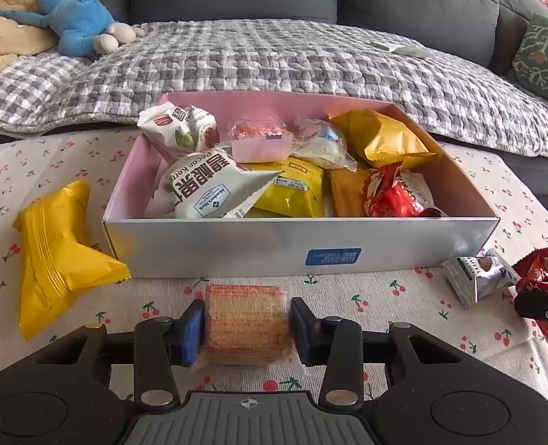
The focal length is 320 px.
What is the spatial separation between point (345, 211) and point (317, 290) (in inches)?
2.44

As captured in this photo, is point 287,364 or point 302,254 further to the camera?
point 302,254

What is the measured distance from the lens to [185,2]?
626 millimetres

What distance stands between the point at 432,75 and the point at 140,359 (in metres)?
0.47

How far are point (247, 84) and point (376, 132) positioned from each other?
0.17 metres

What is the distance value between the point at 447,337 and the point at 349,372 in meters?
0.13

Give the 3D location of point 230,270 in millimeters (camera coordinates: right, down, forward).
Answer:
(-25, 28, 179)

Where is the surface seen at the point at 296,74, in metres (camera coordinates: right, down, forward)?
(0.030, -0.177, 0.348)

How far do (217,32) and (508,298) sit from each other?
2.064ft

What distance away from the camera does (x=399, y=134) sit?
0.24 meters

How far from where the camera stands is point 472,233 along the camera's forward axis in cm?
18.5

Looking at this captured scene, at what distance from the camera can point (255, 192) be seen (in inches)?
6.93

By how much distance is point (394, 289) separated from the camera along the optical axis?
0.616ft

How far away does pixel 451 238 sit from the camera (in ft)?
0.61

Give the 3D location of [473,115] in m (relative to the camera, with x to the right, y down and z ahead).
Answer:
(0.287, -0.153, 0.367)

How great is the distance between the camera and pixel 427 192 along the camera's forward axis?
0.781 ft

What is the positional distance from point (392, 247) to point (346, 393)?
0.13 meters

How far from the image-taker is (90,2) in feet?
1.52

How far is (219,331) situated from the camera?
12.3 centimetres

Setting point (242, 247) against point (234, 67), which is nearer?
point (242, 247)

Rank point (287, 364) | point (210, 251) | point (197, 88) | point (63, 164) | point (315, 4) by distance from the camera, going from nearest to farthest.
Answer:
point (287, 364)
point (210, 251)
point (63, 164)
point (197, 88)
point (315, 4)

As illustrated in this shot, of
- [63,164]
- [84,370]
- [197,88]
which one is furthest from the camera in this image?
[197,88]

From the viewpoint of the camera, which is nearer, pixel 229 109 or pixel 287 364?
pixel 287 364
